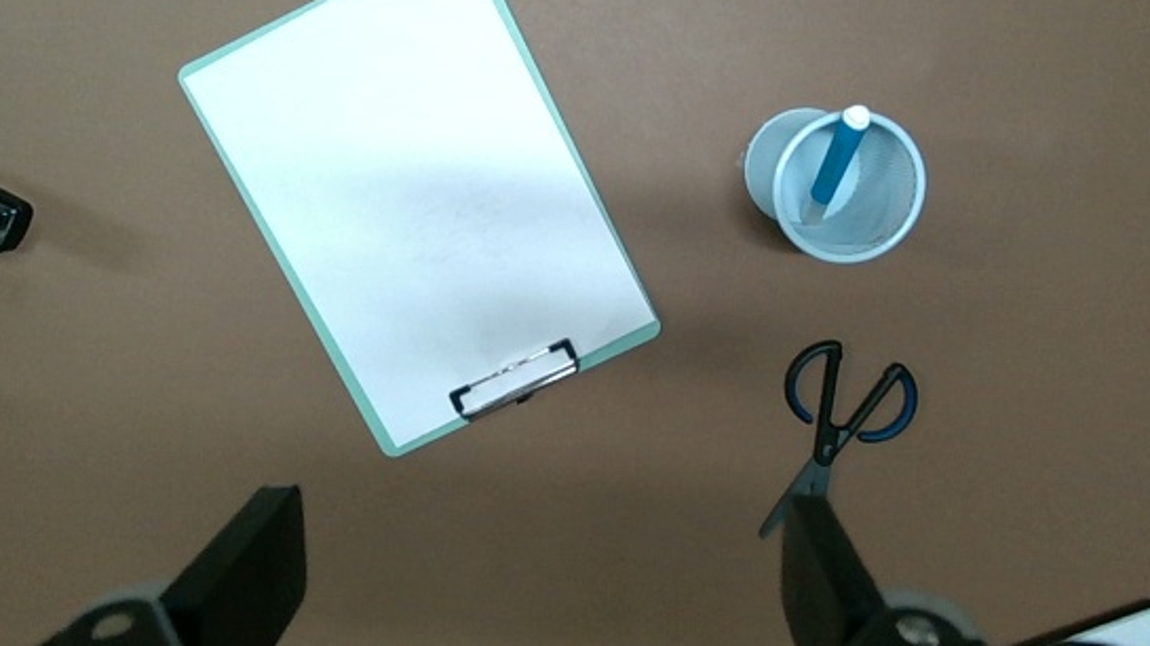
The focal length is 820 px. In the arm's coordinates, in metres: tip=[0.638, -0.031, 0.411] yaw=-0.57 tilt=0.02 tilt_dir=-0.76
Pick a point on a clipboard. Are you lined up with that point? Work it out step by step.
Clipboard: at (385, 127)
Spot straight below the gripper: (572, 230)
Error right in the image ≈ -0.127 m
Error up in the image ≈ 0.072 m
Image right, in the arm's axes = (cos(yaw), sin(yaw)) = (cos(-0.57), sin(-0.57)) = (0.842, -0.540)
Image up, in the arm's axes = (-sin(yaw), cos(yaw)) = (0.540, 0.842)
Move = error right × image right + error up × image up = -0.127 × (0.842, -0.540) + 0.072 × (0.540, 0.842) = (-0.068, 0.129) m
Goal = tip + move = (0.638, -0.031) + (-0.068, 0.129) = (0.570, 0.098) m
Distance to move = √((-0.068)² + 0.129²) = 0.146 m
Lined up (within 0.02 m)? 0.146 ≥ 0.02, so no
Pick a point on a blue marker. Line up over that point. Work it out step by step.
Blue marker: at (855, 121)
Spot straight below the gripper: (572, 230)
Error right in the image ≈ 0.158 m
Error up in the image ≈ 0.075 m
Image right, in the arm's axes = (cos(yaw), sin(yaw)) = (cos(-0.57), sin(-0.57)) = (0.842, -0.540)
Image up, in the arm's axes = (-sin(yaw), cos(yaw)) = (0.540, 0.842)
Move = error right × image right + error up × image up = 0.158 × (0.842, -0.540) + 0.075 × (0.540, 0.842) = (0.174, -0.022) m
Goal = tip + move = (0.638, -0.031) + (0.174, -0.022) = (0.812, -0.053) m
Distance to move = √(0.174² + (-0.022)²) = 0.175 m
Lined up before the move (within 0.02 m)? 0.175 ≥ 0.02, so no
